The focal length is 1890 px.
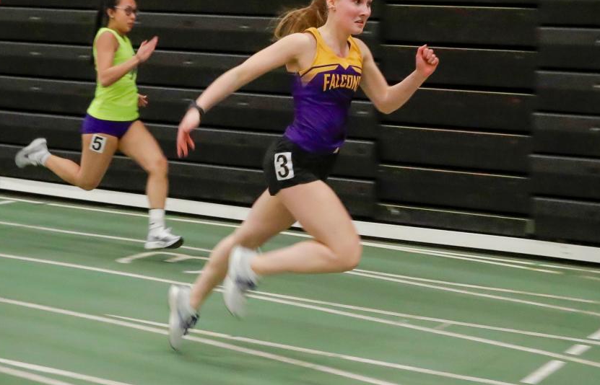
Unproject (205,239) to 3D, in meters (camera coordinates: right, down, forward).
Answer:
(-0.73, 0.36, 14.65)

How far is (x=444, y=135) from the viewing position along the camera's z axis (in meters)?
14.5

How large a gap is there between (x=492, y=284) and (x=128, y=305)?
105 inches

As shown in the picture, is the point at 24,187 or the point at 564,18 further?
the point at 24,187

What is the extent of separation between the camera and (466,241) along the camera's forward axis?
14.4 m

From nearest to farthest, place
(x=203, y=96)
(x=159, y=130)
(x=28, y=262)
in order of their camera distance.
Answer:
(x=203, y=96) < (x=28, y=262) < (x=159, y=130)

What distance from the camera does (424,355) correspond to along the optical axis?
9.40 meters

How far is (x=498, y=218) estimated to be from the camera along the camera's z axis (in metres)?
14.2

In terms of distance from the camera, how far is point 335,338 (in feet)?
32.5

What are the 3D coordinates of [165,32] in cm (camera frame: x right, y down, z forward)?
(-117, -140, 1650)

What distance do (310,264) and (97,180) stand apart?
582cm

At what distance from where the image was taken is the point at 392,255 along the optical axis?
13.9 meters

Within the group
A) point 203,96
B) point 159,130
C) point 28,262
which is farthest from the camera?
point 159,130

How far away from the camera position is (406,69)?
14.7 m

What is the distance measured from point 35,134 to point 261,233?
906 cm

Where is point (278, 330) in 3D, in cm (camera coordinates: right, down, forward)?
(-12, 74, 1015)

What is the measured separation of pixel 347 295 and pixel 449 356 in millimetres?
2319

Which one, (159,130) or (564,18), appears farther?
(159,130)

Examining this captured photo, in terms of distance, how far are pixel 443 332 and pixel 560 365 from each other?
44.5 inches

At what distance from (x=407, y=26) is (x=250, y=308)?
4289 millimetres

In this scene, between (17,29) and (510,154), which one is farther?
(17,29)

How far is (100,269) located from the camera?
1260cm

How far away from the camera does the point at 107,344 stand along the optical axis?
9551 mm
